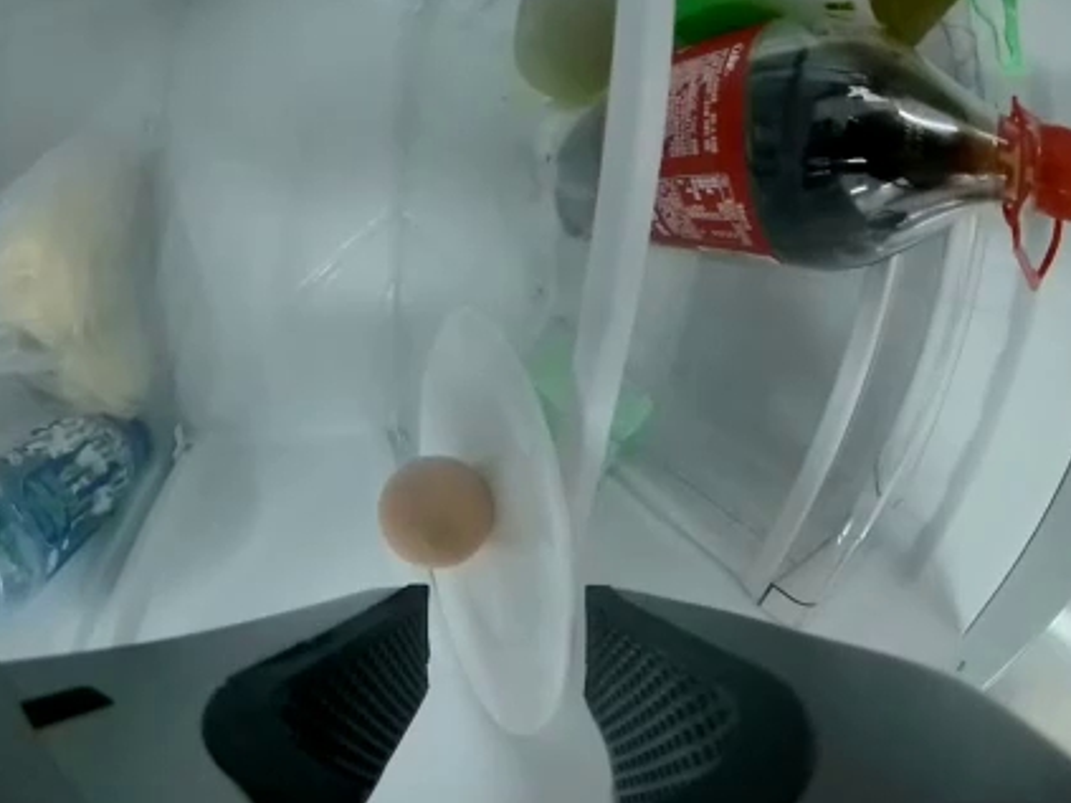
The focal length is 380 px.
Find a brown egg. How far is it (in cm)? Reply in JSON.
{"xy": [439, 512], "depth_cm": 12.7}
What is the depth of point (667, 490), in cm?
29.8
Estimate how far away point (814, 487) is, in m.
0.174
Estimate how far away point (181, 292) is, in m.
0.243
